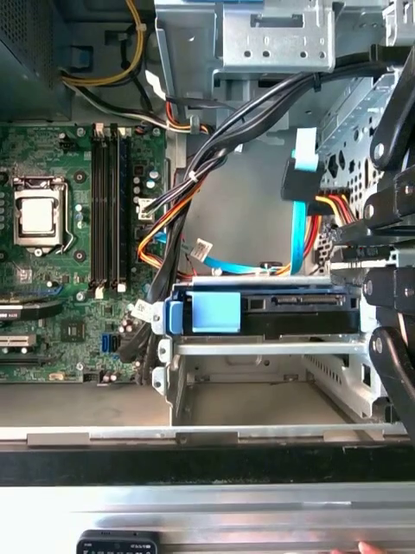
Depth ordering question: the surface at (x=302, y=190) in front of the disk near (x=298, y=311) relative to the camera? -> Yes
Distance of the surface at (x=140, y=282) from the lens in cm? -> 32.5 centimeters
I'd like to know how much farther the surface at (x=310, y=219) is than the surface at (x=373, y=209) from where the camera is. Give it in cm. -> 11.6 centimeters
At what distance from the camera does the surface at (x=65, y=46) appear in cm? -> 32.5 centimeters
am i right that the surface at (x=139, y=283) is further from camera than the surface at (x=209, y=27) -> Yes
